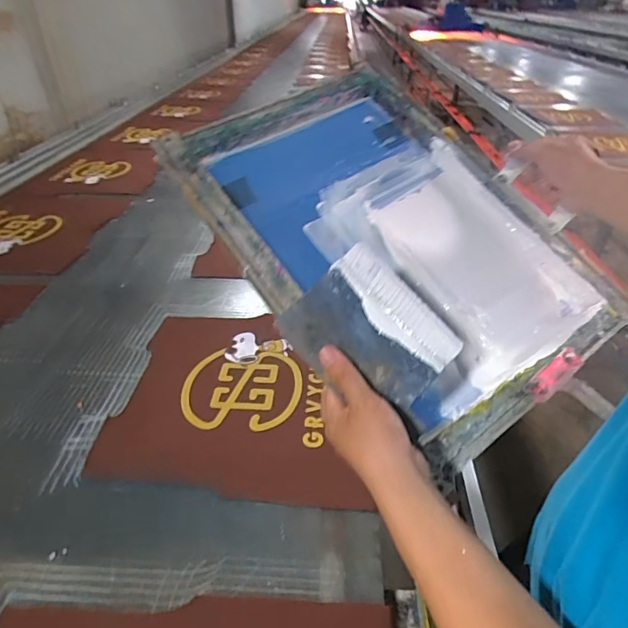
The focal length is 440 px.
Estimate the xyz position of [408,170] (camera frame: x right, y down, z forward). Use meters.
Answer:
(0.145, -0.219, 0.675)

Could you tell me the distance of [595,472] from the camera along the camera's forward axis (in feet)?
1.007

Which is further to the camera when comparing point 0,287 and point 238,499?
point 0,287

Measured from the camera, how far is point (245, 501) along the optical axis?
1.828ft

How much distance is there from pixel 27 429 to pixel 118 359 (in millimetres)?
170

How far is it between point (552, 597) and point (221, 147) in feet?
2.038

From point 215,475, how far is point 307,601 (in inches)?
7.66

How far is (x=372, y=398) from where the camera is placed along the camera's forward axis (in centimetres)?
38.8

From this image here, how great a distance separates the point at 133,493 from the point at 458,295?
1.610ft

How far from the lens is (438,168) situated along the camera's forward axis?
0.673m

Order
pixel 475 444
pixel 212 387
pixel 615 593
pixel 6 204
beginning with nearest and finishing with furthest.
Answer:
pixel 615 593 < pixel 475 444 < pixel 212 387 < pixel 6 204

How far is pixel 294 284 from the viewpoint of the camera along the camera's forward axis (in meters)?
0.531

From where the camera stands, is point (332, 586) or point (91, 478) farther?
point (91, 478)

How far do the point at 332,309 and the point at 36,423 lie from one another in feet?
1.668

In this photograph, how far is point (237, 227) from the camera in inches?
21.83

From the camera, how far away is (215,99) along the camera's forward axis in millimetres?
2585

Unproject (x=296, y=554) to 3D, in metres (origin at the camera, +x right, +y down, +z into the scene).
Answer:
(-0.019, 0.273, 0.502)

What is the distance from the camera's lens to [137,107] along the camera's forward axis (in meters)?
2.274

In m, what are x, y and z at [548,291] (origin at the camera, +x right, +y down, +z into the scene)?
(0.312, -0.030, 0.590)

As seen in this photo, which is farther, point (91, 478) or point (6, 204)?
point (6, 204)

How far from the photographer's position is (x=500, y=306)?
0.579 m

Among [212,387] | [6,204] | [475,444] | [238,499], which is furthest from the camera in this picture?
[6,204]

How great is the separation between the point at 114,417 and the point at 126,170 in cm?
120.7
